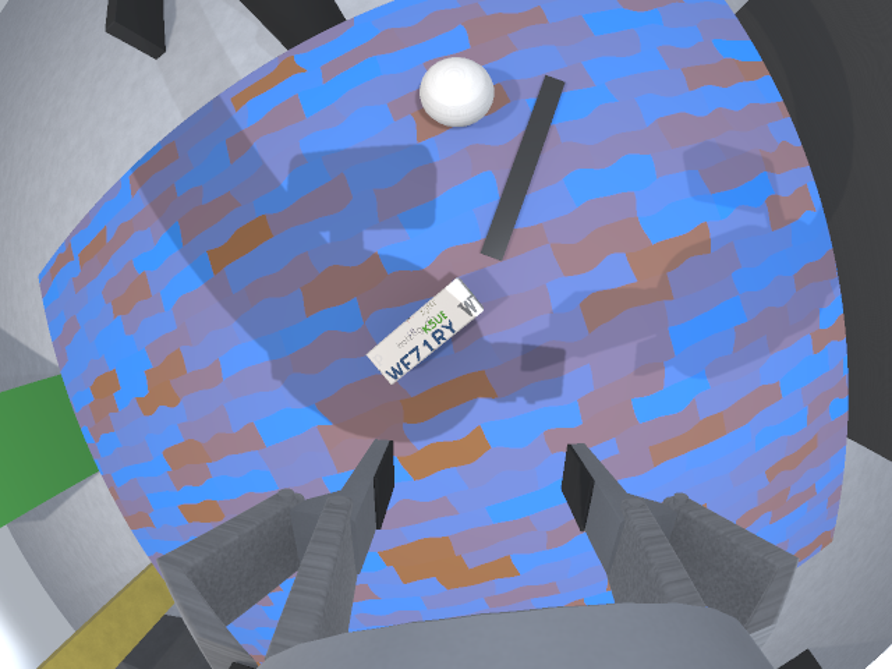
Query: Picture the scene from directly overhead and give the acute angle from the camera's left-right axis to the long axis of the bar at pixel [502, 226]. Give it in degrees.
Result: 70°.
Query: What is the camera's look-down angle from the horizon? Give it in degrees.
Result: 80°.
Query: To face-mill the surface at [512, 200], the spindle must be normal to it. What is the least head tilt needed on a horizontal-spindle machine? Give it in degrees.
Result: 90°.
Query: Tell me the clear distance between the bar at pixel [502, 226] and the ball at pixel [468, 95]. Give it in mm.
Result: 26 mm.
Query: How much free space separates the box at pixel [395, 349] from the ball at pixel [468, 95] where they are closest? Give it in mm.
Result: 89 mm.
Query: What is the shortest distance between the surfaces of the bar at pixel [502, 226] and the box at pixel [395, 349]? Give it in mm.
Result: 19 mm.
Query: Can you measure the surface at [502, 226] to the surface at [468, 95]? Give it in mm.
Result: 79 mm.
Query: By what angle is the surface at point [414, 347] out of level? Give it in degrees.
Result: 0°.
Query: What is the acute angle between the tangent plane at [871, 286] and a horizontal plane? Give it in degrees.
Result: 90°.
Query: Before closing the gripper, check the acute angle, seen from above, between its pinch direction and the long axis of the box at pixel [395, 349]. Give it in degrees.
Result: 41°.
